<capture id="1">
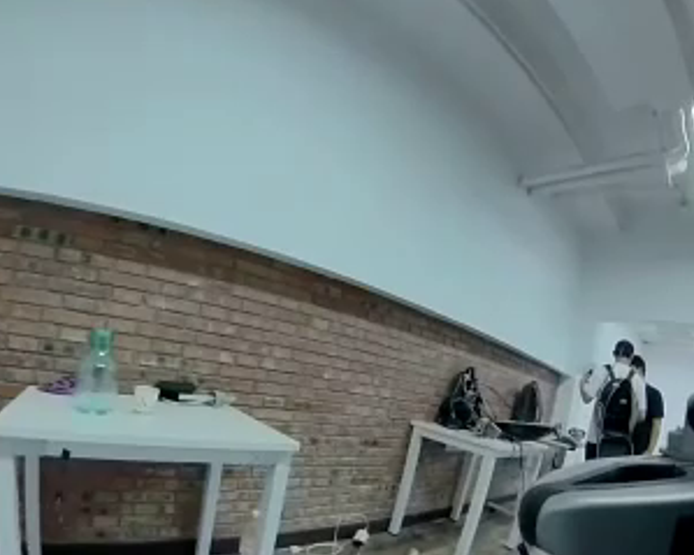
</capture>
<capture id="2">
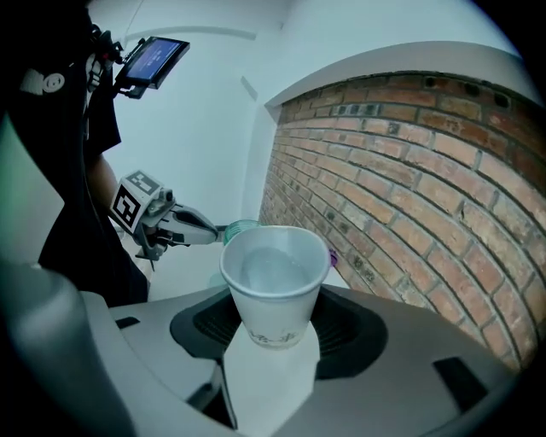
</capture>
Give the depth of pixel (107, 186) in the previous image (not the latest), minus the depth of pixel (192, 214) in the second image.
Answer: 0.9 m.
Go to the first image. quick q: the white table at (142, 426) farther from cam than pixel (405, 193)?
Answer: No.
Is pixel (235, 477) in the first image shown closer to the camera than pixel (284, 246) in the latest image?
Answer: No.
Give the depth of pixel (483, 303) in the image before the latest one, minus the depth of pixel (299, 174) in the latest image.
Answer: 1.8 m.
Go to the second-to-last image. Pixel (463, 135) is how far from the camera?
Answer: ~2.6 m.
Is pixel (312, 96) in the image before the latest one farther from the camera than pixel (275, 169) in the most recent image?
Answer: Yes.
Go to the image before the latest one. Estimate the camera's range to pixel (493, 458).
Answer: ~1.7 m.
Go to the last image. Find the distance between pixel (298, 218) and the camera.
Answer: ~0.7 m.
